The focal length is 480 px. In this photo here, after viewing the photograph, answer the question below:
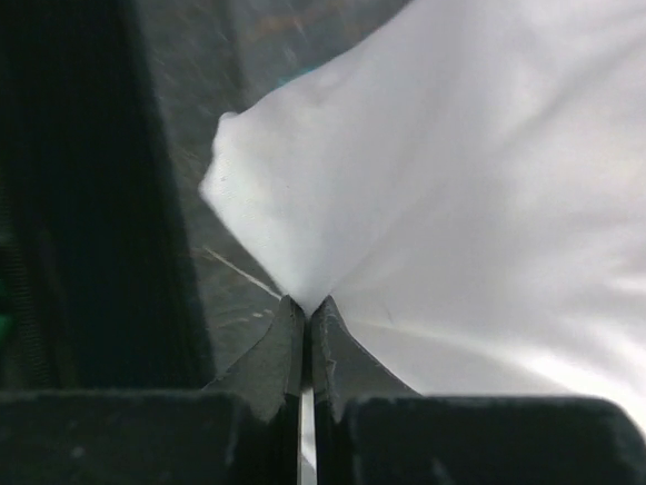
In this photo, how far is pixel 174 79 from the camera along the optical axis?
0.272 metres

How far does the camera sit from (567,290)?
20.3 centimetres

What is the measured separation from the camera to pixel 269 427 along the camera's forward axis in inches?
1.65

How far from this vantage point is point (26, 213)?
0.283m

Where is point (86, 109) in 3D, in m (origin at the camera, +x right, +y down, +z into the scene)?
(-0.139, -0.078, 0.278)

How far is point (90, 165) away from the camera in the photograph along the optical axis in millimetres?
280

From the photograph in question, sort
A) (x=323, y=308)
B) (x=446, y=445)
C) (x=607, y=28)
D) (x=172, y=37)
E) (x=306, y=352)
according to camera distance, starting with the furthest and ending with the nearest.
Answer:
1. (x=172, y=37)
2. (x=607, y=28)
3. (x=323, y=308)
4. (x=306, y=352)
5. (x=446, y=445)

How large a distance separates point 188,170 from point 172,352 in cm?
10.8

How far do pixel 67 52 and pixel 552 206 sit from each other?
27.3 cm

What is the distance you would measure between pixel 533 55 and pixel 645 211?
7.7 centimetres

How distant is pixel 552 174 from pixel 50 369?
0.955ft

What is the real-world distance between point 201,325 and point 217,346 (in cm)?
1.6

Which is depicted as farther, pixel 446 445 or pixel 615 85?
pixel 615 85

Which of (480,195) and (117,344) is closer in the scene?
(480,195)

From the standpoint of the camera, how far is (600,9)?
0.613 feet

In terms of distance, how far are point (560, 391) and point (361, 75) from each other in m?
0.158

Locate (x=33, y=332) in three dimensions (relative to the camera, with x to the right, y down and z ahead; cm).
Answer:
(-17.5, 5.4, 28.5)

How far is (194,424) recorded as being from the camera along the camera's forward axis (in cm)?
3.2

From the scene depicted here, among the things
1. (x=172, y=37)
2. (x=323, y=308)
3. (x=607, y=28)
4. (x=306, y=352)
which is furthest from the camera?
(x=172, y=37)

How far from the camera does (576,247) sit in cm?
20.1

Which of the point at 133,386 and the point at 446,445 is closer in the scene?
the point at 446,445

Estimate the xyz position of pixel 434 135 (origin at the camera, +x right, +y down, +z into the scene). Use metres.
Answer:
(0.046, -0.045, 0.202)

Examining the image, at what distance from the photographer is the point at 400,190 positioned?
0.667 feet
